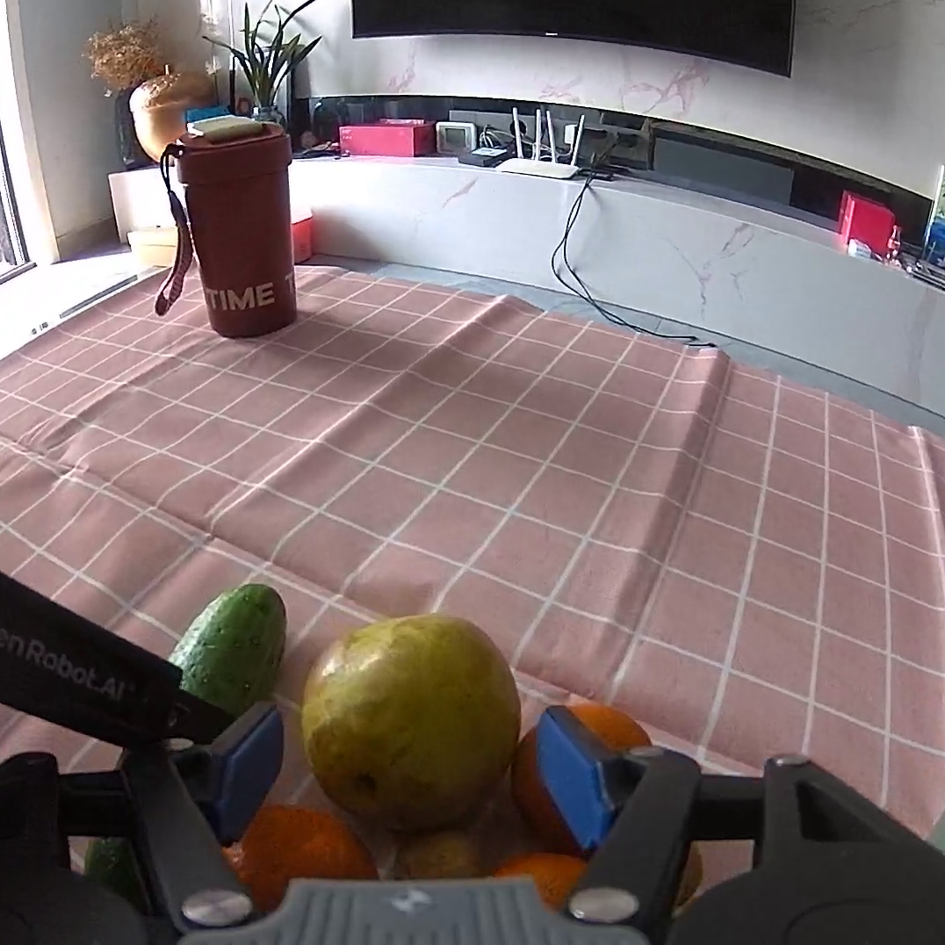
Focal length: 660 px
if the fingers only open to 0.12 m, is the mango too wide for them?
Answer:
No.
Taking the cucumber as the fixed target, in which direction, right or left, must the mango travel within the frame?
Answer:
Left.
